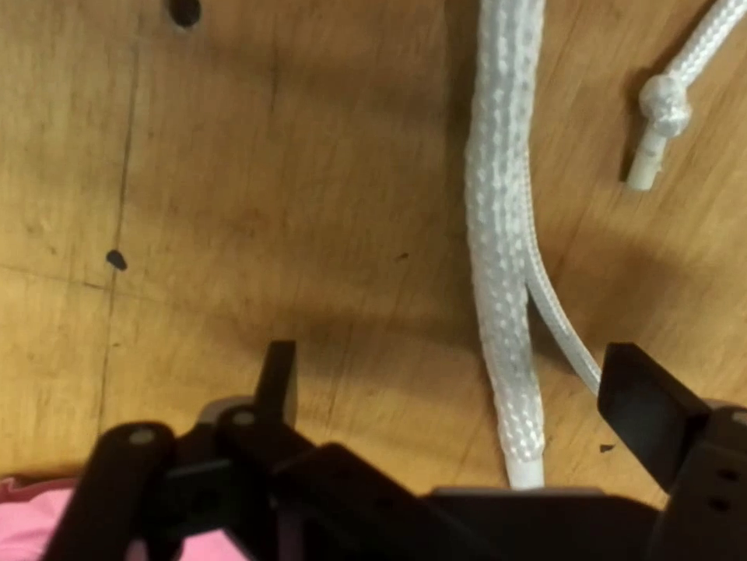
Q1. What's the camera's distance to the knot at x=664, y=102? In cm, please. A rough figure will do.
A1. Its depth is about 14 centimetres.

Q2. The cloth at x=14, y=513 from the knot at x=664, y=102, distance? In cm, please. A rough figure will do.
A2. Looks like 23 centimetres.

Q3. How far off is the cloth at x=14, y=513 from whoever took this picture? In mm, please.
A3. Its depth is about 189 millimetres.

